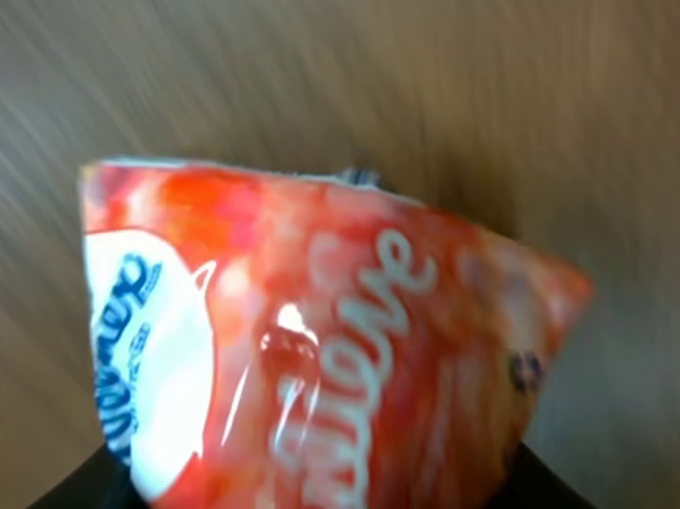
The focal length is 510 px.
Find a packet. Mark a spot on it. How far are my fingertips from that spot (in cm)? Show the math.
Where the fingertips would meet: pixel (312, 408), depth ~ 9.5 cm
Packet: pixel (328, 329), depth ~ 5.5 cm
Ahead = object depth - fingertip depth = 5.5 - 9.5 = -4.0 cm
Right of the fingertips ~ 0.2 cm
Down from the fingertips ~ -2.3 cm
Distance = sqrt(ahead**2 + right**2 + down**2) = sqrt((-4.0)**2 + 0.2**2 + (-2.3)**2) = 4.6 cm
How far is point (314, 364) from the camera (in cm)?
5.4
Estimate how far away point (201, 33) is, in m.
0.082
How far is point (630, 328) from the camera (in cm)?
8.9
